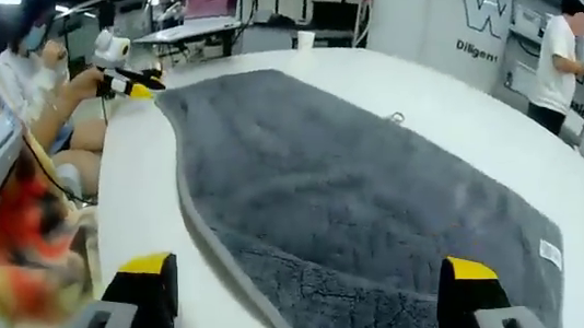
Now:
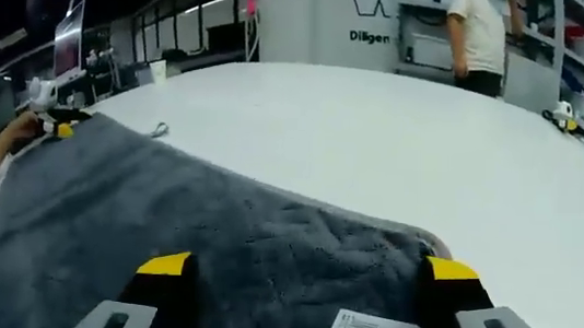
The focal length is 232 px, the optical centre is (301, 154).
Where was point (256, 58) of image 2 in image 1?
[364, 44]
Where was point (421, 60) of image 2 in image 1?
[516, 87]
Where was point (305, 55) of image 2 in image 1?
[412, 51]
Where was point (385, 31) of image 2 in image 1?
[490, 49]
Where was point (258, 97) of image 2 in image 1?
[435, 105]
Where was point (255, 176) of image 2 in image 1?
[483, 175]
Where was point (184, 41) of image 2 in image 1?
[285, 8]
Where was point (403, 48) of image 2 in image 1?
[504, 72]
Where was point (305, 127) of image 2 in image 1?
[486, 146]
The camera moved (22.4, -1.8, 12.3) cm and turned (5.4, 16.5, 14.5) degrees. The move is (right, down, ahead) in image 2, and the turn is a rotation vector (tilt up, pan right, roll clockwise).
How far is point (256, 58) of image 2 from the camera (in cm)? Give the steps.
In image 1: (364, 44)
Lens distortion: too large to triangulate
Depth by eye ≈ 269.3 cm
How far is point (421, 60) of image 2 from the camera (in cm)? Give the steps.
In image 1: (516, 87)
Lens distortion: too large to triangulate
Depth by eye ≈ 172.7 cm
